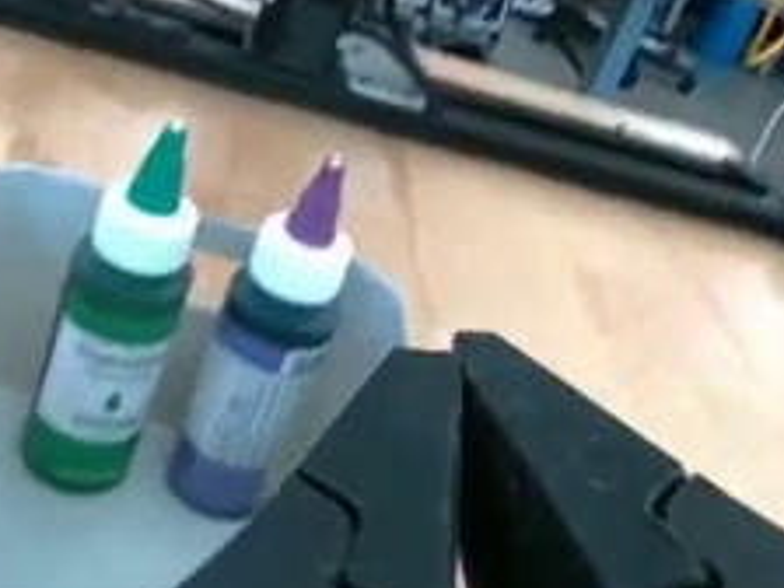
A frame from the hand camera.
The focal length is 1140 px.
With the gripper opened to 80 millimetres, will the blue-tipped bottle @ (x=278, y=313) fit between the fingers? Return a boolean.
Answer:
true
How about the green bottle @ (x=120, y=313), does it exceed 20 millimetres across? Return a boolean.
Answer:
true
